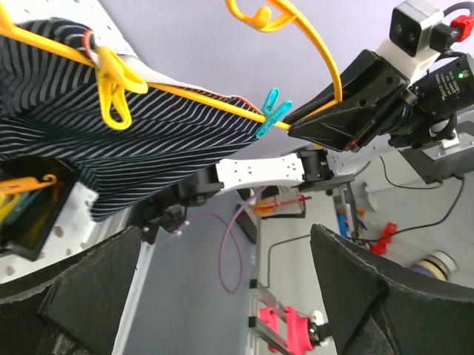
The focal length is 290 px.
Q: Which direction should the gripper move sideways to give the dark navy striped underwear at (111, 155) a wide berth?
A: right
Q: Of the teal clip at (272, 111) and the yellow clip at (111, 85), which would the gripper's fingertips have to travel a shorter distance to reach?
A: yellow clip
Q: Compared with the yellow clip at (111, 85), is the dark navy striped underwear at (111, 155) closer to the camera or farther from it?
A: farther
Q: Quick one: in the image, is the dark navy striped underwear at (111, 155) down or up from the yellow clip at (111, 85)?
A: down
